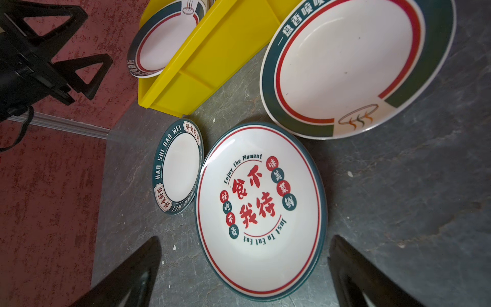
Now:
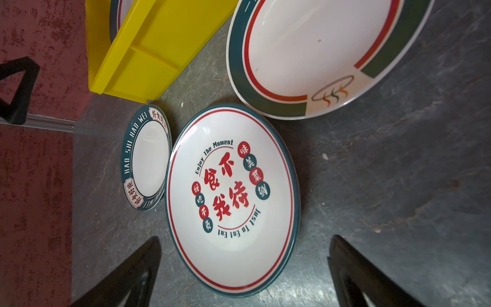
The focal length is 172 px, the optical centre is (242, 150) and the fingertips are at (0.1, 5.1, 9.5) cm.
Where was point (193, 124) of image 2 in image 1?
[225, 139]
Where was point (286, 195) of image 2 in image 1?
[313, 207]
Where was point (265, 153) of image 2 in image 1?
[293, 168]
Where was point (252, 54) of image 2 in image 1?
[283, 81]
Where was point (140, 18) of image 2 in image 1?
[192, 49]
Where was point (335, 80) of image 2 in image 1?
[360, 107]
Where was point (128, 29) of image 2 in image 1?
[180, 57]
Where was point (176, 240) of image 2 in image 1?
[204, 244]
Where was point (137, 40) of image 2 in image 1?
[185, 65]
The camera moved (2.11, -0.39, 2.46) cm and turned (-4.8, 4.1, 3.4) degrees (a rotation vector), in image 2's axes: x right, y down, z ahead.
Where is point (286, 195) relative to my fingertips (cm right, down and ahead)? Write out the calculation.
Match in image 1: (313, 207)
Lens distortion: small
With the camera's turn undone = (313, 207) rotated by (4.8, -4.1, -3.4) degrees = (300, 186)
Disparity in x = 300 - 286 = 14 px
Pixels from centre = 300 - 242 = 58 px
Depth = (focal length × move right - pixels from centre × move ahead) / disparity = (172 × 2.11 - 58 × 2.46) / 14 = (362.92 - 142.68) / 14 = 220.24 / 14 = 15.7 cm
Right of the camera ≈ 4.1 cm
Down from the camera ≈ 3.8 cm
From the fingertips = (right, down, depth) - fingertips = (4.1, 3.8, 15.7) - (0.1, 5.1, 9.5) = (4.0, -1.3, 6.2) cm
Between the fingers? no
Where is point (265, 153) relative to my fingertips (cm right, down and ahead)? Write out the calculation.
Match in image 1: (293, 168)
Lens distortion: small
With the camera's turn undone = (293, 168) rotated by (4.8, -4.1, -3.4) degrees = (280, 151)
Disparity in x = 280 - 265 = 15 px
Pixels from centre = 280 - 242 = 38 px
Depth = (focal length × move right - pixels from centre × move ahead) / disparity = (172 × 2.11 - 38 × 2.46) / 15 = (362.92 - 93.48) / 15 = 269.44 / 15 = 18.0 cm
Right of the camera = (x - centre x) × depth / focal length = (265 - 242) × 18.0 / 172 = 2.4 cm
Down from the camera = (y - centre y) × depth / focal length = (153 - 150) × 18.0 / 172 = 0.3 cm
From the fingertips = (right, down, depth) - fingertips = (2.4, 0.3, 18.0) - (0.1, 5.1, 9.5) = (2.3, -4.8, 8.5) cm
Between the fingers? no
